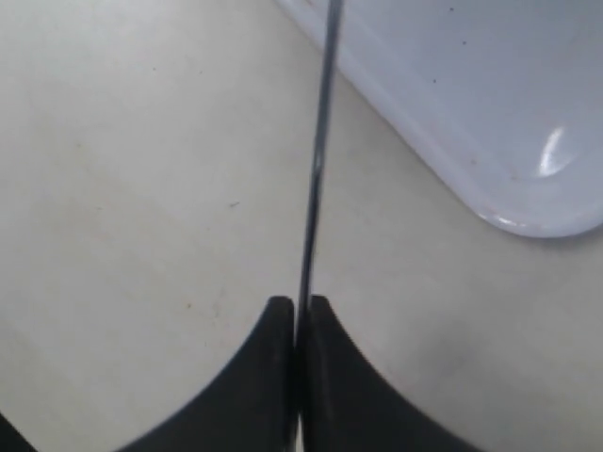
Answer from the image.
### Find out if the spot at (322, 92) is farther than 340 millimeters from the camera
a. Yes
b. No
b

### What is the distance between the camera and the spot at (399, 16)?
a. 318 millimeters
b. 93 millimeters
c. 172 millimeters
c

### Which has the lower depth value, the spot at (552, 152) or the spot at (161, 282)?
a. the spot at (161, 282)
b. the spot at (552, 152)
b

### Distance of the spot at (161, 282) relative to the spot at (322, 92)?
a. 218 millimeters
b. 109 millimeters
b

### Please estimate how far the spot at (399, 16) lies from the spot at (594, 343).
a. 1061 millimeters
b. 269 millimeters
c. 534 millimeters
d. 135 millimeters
d

